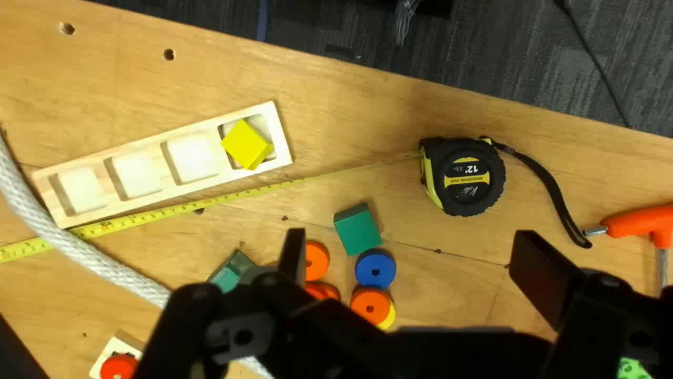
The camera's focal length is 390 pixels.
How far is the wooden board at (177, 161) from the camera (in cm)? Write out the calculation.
Physical size ~ 21.6 cm
Endpoints: (44, 201), (282, 131)
Size in the image = sqrt((282 - 44)**2 + (201 - 131)**2) = 248 px
Distance = focal length * physical size / size in the image = 390 * 21.6 / 248 = 34.0 cm
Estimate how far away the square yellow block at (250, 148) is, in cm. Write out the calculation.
Physical size ~ 3.4 cm
Endpoints: (230, 131), (263, 160)
Size in the image = sqrt((263 - 230)**2 + (160 - 131)**2) = 44 px
Distance = focal length * physical size / size in the image = 390 * 3.4 / 44 = 30.1 cm
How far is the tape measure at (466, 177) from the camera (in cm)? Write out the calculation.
Physical size ~ 6.3 cm
Endpoints: (421, 177), (505, 177)
Size in the image = 505 - 421 = 84 px
Distance = focal length * physical size / size in the image = 390 * 6.3 / 84 = 29.2 cm
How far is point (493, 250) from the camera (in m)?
0.35
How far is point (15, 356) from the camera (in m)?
0.38
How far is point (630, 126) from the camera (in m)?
1.20
